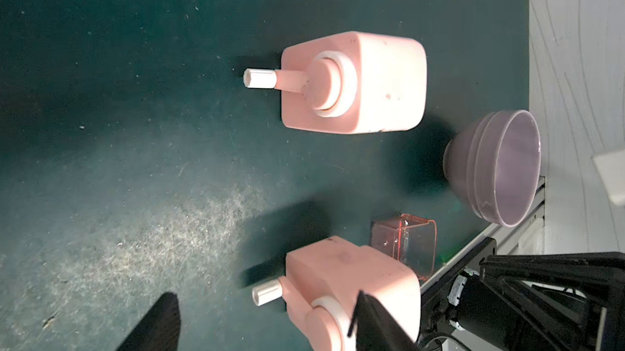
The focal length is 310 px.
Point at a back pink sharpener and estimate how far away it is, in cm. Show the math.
Pixel: (334, 268)
Edges: (310, 342), (384, 254)
Size in pixels = √((384 − 310)² + (342 − 254)²) = 115 px
Physical size ≈ 7.7 cm
Depth = focal length × physical size ÷ size in pixels = 310 × 7.7 ÷ 115 = 20.8 cm
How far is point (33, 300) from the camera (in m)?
0.15
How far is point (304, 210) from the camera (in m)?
0.25
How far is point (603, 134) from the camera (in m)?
0.48
